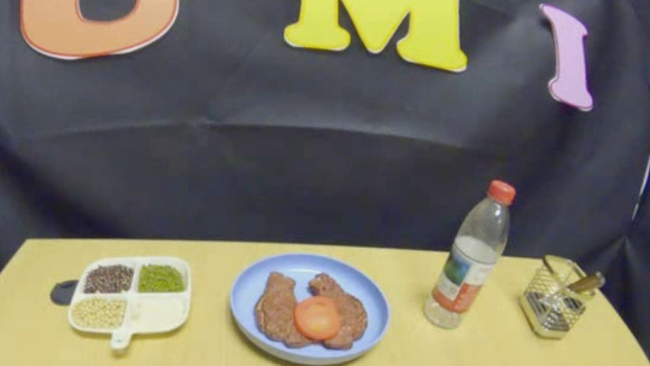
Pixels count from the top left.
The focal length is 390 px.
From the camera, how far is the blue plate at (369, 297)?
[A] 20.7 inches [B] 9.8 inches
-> A
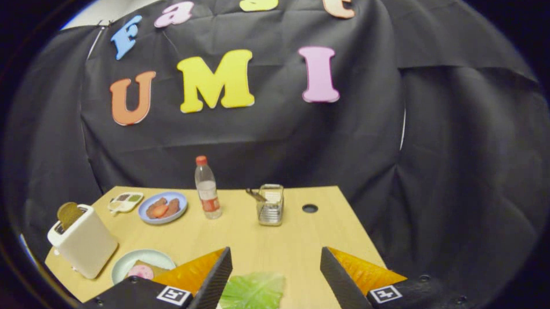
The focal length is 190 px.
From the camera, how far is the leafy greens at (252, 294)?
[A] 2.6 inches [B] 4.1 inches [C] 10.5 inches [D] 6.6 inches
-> C
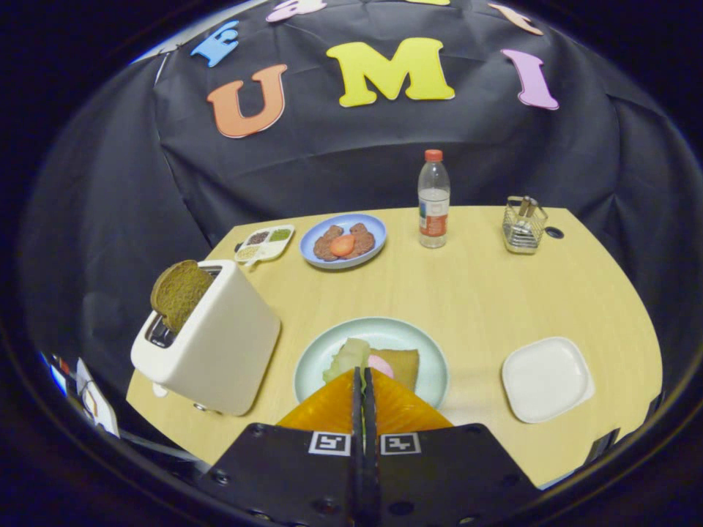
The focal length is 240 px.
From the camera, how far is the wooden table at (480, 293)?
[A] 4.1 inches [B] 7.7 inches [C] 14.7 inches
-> C
